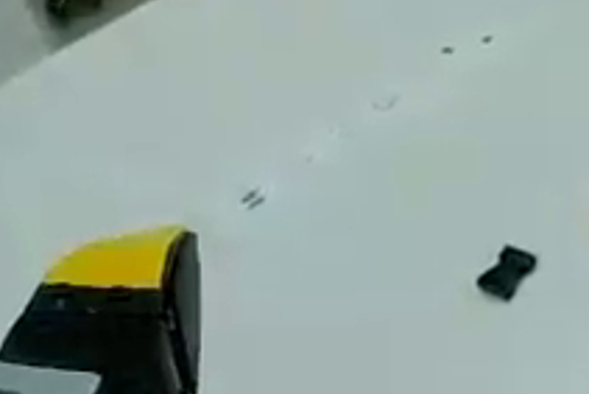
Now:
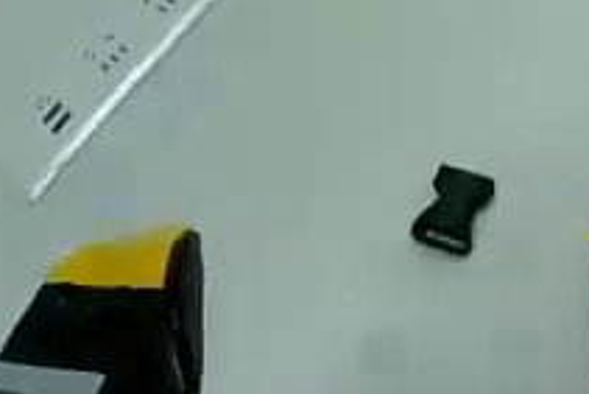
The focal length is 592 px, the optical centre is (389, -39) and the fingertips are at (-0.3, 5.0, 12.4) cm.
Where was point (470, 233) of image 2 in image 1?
[515, 290]
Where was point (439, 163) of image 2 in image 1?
[503, 244]
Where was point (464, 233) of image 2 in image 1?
[510, 289]
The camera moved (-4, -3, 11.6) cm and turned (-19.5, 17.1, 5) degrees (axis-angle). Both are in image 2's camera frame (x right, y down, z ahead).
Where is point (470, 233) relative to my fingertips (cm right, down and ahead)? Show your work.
Match in image 1: (515, 290)
Lens distortion: too large to triangulate
Depth by eye ≈ 17.8 cm
Right of the camera ≈ 2.6 cm
Down from the camera ≈ 8.9 cm
Offset = (right, down, depth) − fingertips = (2.6, 8.9, 17.8) − (-0.3, 5.0, 12.4) = (2.9, 3.9, 5.4) cm
Between the fingers? no
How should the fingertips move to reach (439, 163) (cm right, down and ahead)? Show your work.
Match in image 1: (503, 244)
Lens distortion: too large to triangulate
Depth by eye ≈ 20.3 cm
Right of the camera ≈ 1.8 cm
Down from the camera ≈ 7.2 cm
Offset = (right, down, depth) − fingertips = (1.8, 7.2, 20.3) − (-0.3, 5.0, 12.4) = (2.1, 2.2, 7.9) cm
Between the fingers? no
